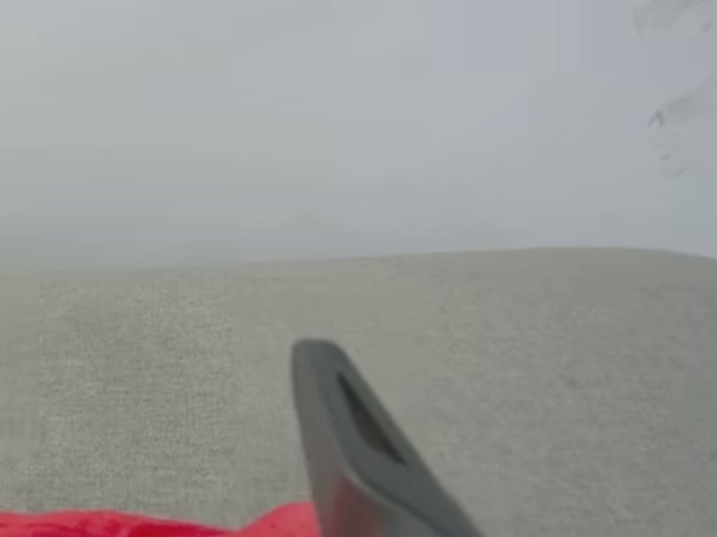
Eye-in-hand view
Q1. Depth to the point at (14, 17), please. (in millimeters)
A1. Around 531 millimeters

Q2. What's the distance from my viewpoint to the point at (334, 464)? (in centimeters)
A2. Around 9.1 centimeters

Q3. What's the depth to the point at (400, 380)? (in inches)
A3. Around 14.3 inches

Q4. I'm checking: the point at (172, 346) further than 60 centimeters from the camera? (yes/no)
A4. No

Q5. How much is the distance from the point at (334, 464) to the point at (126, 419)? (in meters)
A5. Around 0.251 meters

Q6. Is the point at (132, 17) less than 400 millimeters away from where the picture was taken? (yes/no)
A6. No

